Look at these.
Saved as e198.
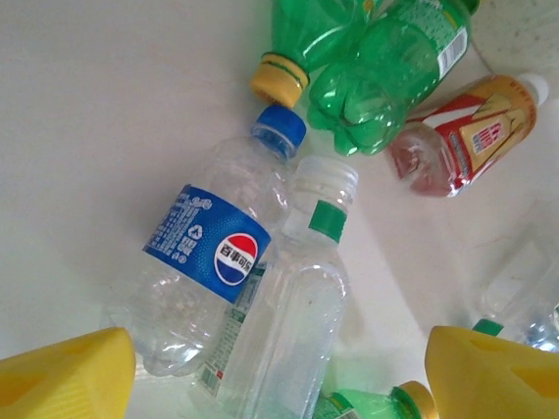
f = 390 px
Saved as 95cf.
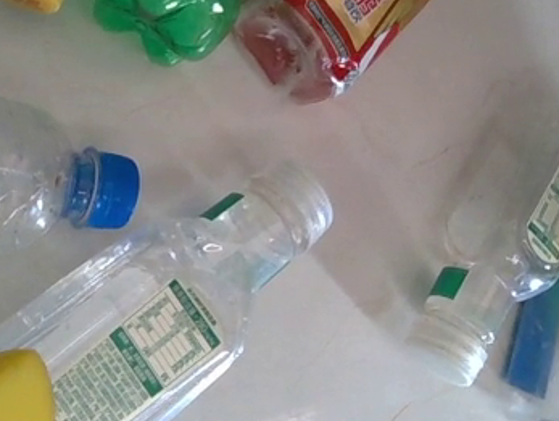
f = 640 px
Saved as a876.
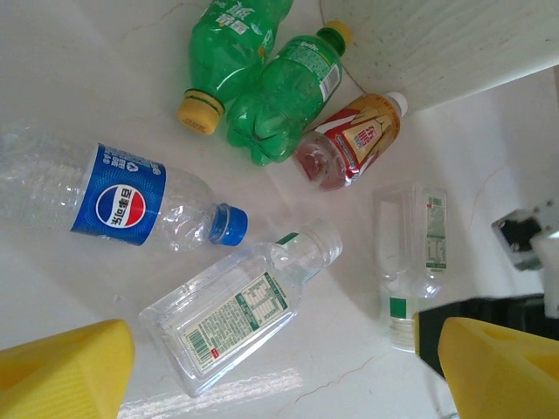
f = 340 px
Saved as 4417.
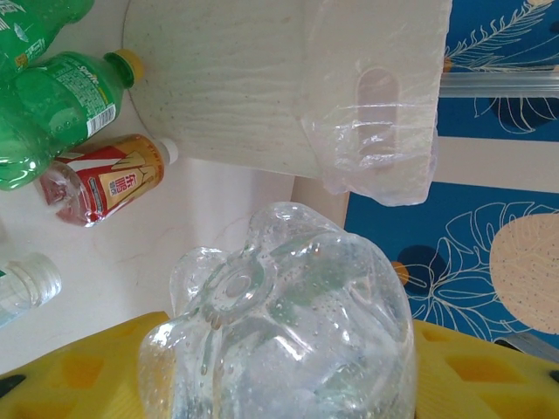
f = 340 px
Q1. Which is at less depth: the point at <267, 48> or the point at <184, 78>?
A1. point at <267, 48>

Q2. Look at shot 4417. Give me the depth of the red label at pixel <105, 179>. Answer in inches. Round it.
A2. 11

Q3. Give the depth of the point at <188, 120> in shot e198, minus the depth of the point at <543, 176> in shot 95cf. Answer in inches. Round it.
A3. -4

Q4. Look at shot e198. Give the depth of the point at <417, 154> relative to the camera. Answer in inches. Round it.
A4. 10

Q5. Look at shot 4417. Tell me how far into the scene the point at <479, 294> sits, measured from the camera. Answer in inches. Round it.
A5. 28

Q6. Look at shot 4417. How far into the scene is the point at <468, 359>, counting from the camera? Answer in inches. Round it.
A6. 3

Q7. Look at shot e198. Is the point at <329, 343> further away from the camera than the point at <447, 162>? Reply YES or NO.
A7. NO

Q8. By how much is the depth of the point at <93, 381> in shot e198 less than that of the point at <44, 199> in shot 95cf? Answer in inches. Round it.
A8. 6

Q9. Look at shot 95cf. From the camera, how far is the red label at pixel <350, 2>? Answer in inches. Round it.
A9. 11

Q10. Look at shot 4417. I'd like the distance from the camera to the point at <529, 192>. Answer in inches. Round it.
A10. 28

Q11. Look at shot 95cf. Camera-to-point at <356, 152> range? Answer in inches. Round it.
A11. 13

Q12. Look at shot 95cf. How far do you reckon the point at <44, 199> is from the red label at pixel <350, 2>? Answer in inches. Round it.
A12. 6

